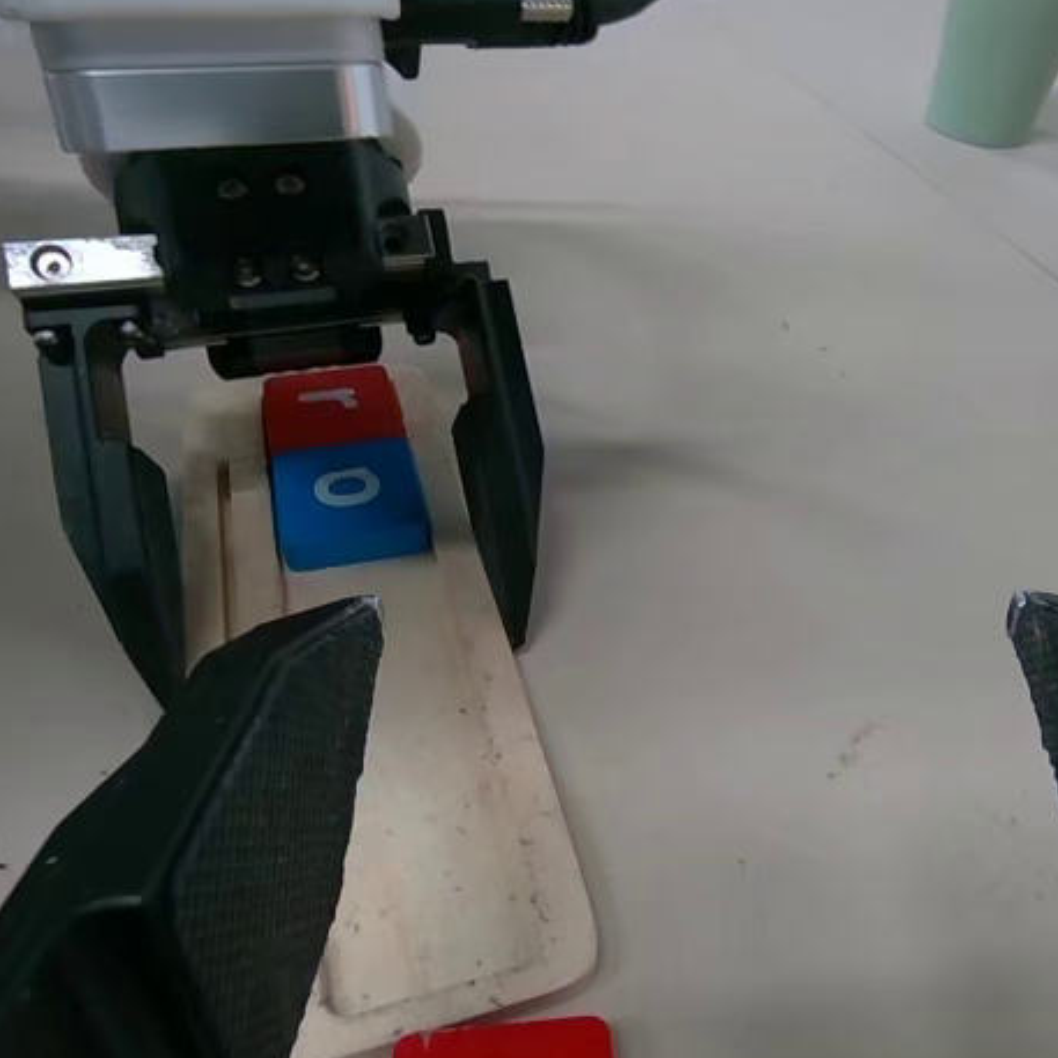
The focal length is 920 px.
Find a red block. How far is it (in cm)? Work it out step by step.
Location: (341, 403)
Endpoints: (264, 417), (397, 398)
Span in the image = sqrt((397 - 264)^2 + (417 - 398)^2) = 134 px
Physical span ≈ 3.1 cm
Distance from the camera = focal length * physical span / span in the image = 920 * 3.1 / 134 = 21.3 cm
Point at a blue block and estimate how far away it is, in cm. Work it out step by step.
Location: (348, 501)
Endpoints: (276, 514), (423, 493)
Span in the image = sqrt((423 - 276)^2 + (514 - 493)^2) = 148 px
Physical span ≈ 3.1 cm
Distance from the camera = focal length * physical span / span in the image = 920 * 3.1 / 148 = 19.3 cm
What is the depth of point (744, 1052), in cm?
13.5
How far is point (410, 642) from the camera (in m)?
0.180
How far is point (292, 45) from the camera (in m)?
0.124
